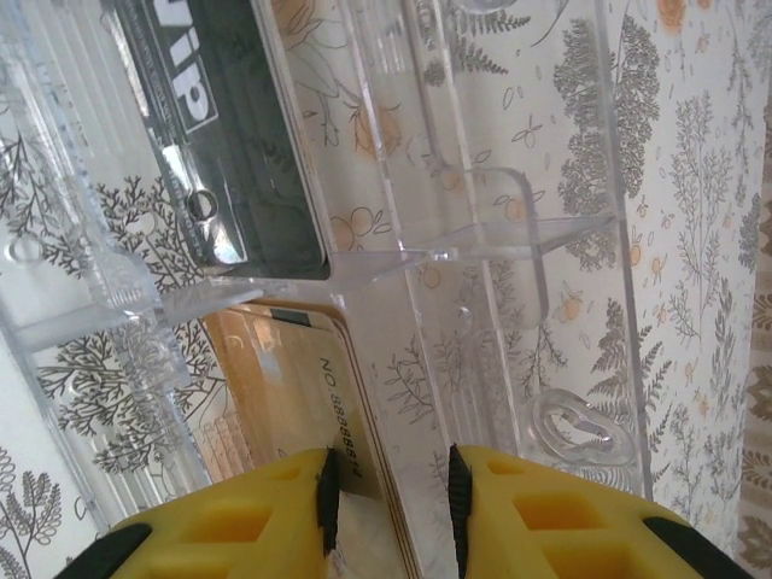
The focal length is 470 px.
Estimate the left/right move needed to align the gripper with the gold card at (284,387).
0.024 m to the left to line up with the gold card at (284,387).

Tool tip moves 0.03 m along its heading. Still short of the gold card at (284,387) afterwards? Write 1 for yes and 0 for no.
0

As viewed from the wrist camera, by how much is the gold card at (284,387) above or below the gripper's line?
Offset is 0.010 m up.

